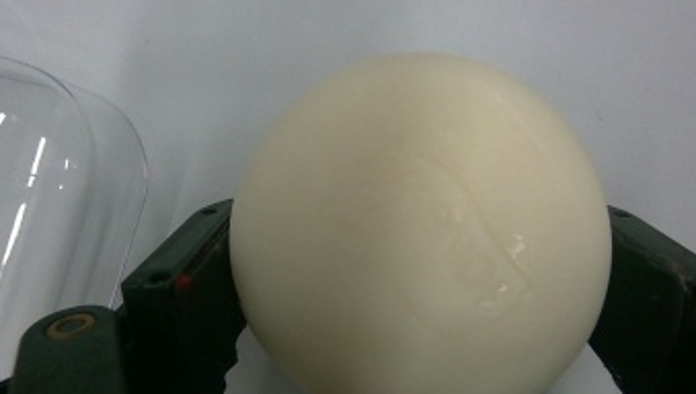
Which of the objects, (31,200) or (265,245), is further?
(31,200)

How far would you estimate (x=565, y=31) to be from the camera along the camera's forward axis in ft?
0.35

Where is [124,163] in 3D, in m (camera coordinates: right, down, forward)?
(-0.055, -0.008, 0.113)

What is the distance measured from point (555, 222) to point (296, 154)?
3.8 cm

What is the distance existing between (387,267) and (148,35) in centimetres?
9.2

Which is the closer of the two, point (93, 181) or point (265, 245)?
point (265, 245)

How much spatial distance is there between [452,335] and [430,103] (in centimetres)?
3.2

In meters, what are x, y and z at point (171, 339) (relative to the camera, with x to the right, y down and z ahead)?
(-0.026, 0.021, 0.066)

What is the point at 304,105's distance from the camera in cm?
6.8

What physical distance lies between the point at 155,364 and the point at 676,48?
0.13 m

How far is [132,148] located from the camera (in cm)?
11.3

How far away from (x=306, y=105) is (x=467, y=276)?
3.4 centimetres

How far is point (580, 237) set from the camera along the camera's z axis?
0.203 ft

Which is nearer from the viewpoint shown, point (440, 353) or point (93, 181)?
point (440, 353)

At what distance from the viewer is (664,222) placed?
10.1 cm

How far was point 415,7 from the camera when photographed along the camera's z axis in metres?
0.11

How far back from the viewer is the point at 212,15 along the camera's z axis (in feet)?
0.38

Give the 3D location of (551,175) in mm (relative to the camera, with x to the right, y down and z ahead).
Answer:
(29, -3, 62)

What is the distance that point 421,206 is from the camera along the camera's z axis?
0.06 meters

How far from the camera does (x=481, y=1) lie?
0.357 feet

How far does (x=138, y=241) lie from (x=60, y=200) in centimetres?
2.2
